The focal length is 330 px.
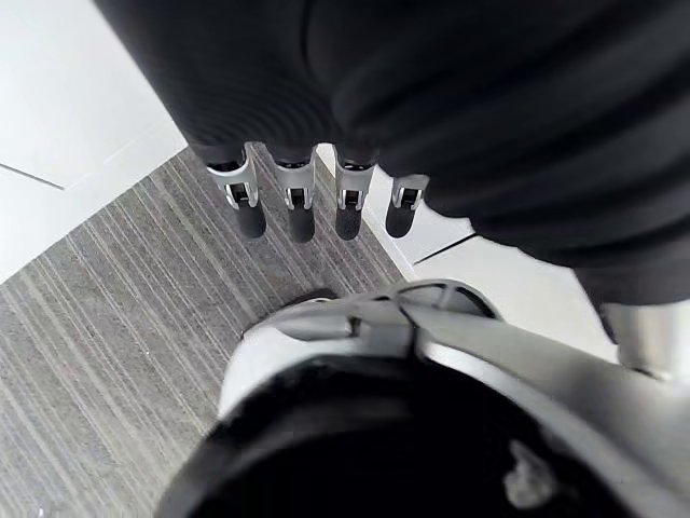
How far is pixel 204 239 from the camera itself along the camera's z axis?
1.911ft

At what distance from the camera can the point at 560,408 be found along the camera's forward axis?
0.087 m

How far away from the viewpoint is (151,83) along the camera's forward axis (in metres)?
0.074

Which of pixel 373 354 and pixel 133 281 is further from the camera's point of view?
pixel 133 281

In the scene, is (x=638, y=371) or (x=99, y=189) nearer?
(x=638, y=371)

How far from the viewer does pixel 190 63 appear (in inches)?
2.54

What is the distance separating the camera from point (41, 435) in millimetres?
574

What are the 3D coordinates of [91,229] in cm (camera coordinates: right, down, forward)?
(-47.2, -7.0, 58.0)

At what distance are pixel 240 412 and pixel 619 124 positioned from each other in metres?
0.133

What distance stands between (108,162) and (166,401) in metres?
0.412

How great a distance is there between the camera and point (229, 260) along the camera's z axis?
583mm

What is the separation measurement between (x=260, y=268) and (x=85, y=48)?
0.356m

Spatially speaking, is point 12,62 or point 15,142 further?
point 15,142

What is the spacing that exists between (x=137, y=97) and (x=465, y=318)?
0.511 metres

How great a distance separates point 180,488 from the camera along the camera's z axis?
0.302ft

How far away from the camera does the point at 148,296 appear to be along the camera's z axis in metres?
0.581

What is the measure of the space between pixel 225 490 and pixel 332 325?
0.065 m

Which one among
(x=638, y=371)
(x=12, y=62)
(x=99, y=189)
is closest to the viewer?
(x=638, y=371)

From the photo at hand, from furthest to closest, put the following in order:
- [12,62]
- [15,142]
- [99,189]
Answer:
[99,189] → [15,142] → [12,62]

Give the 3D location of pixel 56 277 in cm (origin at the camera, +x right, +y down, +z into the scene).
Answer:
(-53.4, 1.6, 57.8)

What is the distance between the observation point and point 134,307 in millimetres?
580

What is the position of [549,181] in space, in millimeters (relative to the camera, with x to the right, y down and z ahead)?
(38, -17, 64)
